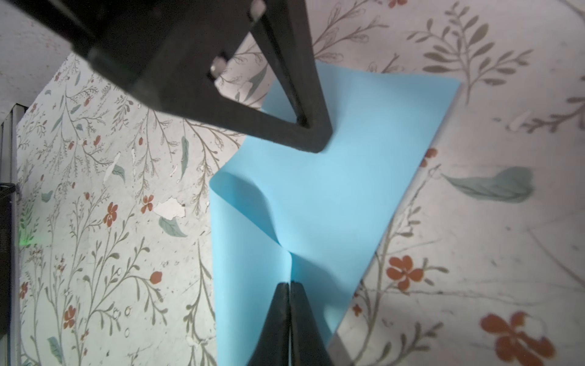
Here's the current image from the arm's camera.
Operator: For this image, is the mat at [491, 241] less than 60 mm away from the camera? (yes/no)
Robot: no
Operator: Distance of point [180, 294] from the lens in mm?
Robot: 126 mm
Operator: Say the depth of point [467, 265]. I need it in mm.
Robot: 78 mm
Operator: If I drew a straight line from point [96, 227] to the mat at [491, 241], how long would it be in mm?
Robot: 266 mm
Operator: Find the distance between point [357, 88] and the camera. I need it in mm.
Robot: 114 mm
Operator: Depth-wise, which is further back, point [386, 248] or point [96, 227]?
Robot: point [96, 227]
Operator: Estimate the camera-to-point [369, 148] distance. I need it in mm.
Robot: 103 mm
